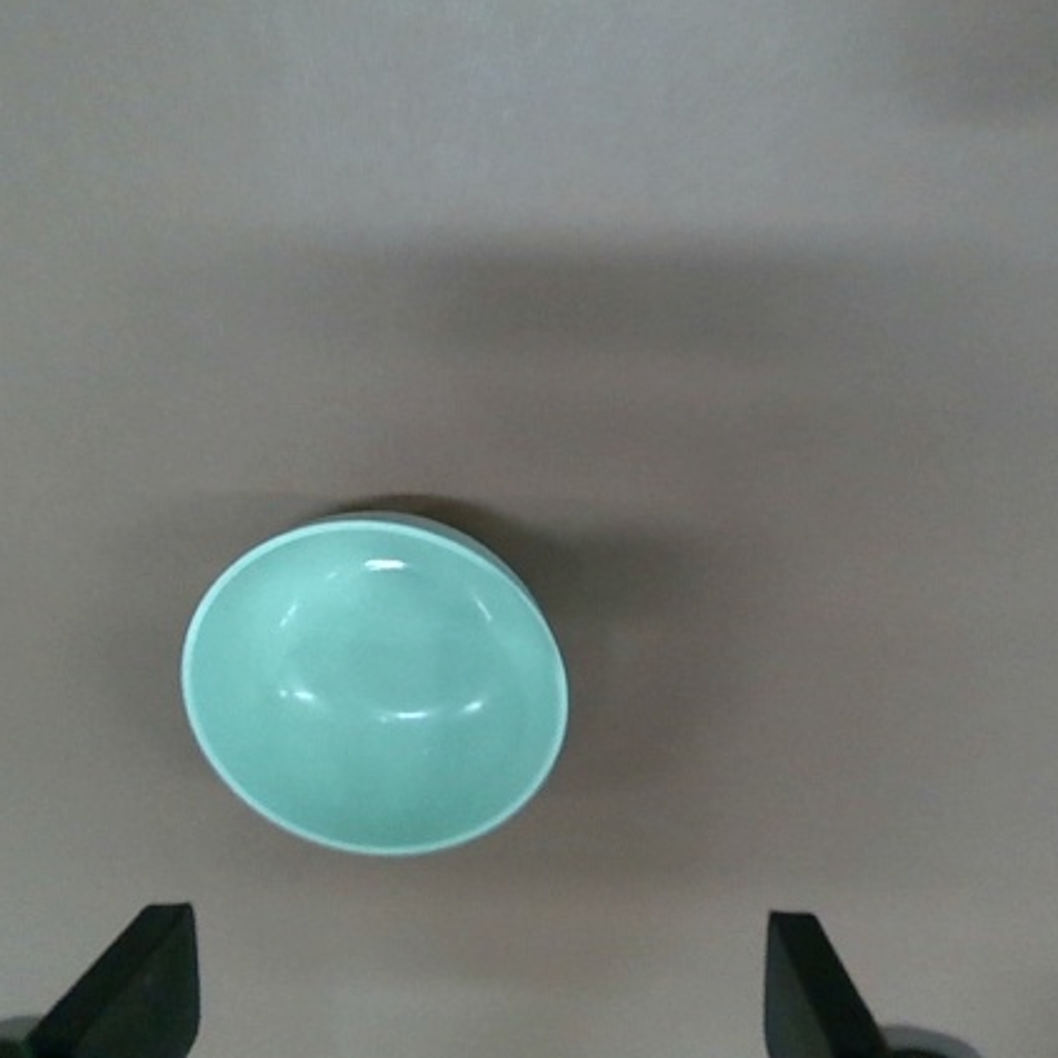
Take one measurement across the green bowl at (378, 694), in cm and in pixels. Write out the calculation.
Actual span ≈ 13.7 cm
Edge pixels: (183, 684), (566, 684)
Apparent span = 566 − 183 = 383 px
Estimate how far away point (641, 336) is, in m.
0.343
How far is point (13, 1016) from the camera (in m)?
0.478
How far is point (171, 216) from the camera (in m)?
0.328
